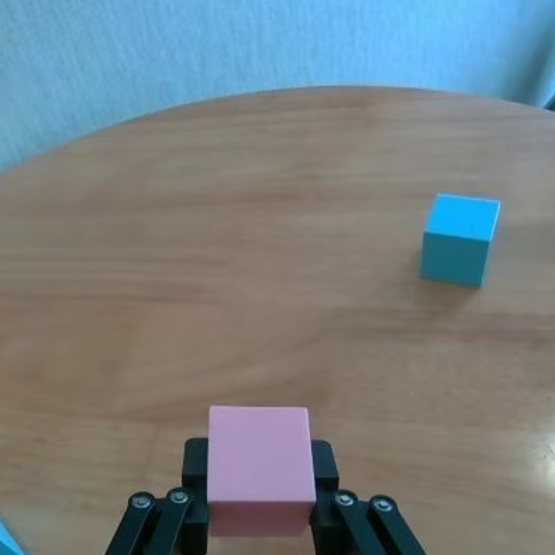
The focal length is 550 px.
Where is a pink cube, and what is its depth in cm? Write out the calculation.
Pixel: (262, 495)
Endpoints: (261, 407), (261, 535)
Size in the image = 535 − 407 = 128 px
Physical size ≈ 3.7 cm
Depth = focal length × physical size ÷ size in the image = 550 × 3.7 ÷ 128 = 15.9 cm
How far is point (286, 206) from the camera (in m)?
0.341
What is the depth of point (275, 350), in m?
0.269
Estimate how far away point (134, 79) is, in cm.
51.0
